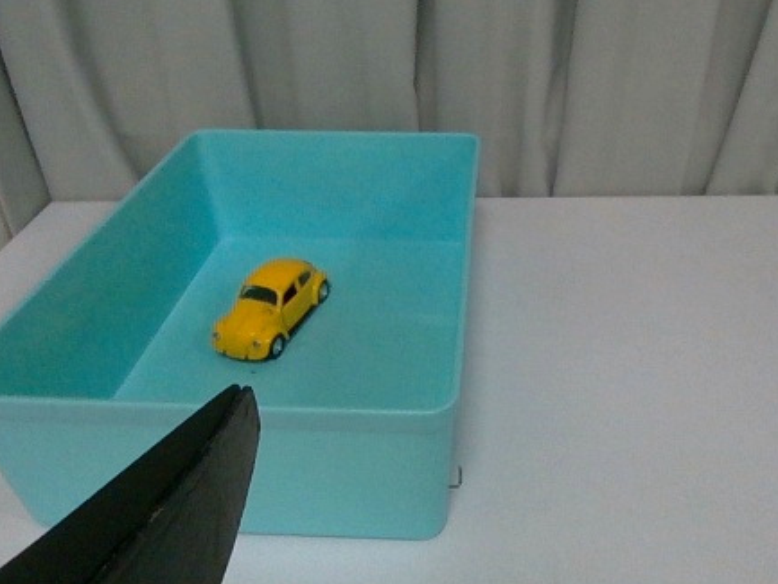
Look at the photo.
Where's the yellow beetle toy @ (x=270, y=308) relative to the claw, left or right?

left

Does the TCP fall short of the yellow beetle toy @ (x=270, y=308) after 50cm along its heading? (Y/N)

N.

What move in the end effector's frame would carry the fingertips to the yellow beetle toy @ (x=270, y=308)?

Left: 13.9cm / down: 20.3cm / forward: 30.6cm.

